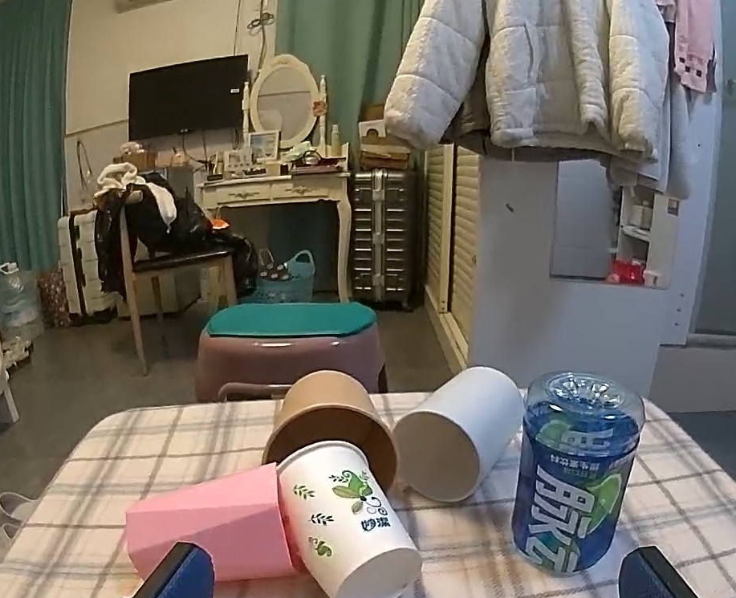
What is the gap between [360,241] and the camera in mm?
2442

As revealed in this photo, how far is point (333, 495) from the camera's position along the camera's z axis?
0.245m

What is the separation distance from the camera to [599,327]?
52.51 inches

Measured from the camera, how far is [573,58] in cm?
97.9

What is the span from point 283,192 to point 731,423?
2158mm

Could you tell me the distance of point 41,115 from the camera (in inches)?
104.70

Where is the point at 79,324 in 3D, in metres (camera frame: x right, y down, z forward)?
(-1.709, 0.064, 2.587)

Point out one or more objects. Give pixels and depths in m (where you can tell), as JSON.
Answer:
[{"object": "teal cushion", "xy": [292, 320], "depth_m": 0.891}, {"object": "plain white cup", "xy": [458, 444], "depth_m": 0.308}, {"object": "leaf-print white cup", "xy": [350, 526], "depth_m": 0.228}, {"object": "blue clear plastic cup", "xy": [575, 473]}, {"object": "pink cup", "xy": [209, 530], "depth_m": 0.235}, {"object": "brown cup", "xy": [331, 425], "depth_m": 0.296}]

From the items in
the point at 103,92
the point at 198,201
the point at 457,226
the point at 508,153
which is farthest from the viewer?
the point at 103,92

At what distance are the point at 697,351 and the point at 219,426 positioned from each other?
1.543 metres

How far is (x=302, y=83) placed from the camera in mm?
2550

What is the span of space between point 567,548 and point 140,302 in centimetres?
238.1

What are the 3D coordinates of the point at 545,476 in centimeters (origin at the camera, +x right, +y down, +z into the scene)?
(9.7, 9.4, 24.4)

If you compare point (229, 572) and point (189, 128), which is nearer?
point (229, 572)

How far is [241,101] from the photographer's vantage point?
260.2 centimetres

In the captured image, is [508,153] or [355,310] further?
[508,153]

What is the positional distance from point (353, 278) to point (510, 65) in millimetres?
1654

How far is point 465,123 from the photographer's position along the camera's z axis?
1082 mm
